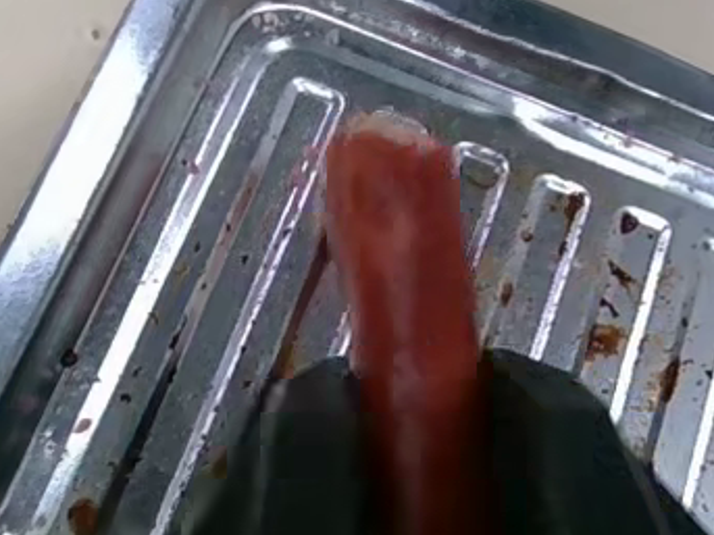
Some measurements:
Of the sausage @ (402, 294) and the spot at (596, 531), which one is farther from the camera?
The sausage @ (402, 294)
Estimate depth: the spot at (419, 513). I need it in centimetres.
8.2 centimetres
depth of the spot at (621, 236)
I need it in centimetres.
12.8 centimetres
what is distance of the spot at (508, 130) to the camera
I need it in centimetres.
13.0 centimetres
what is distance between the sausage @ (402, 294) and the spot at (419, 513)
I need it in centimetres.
2.3 centimetres
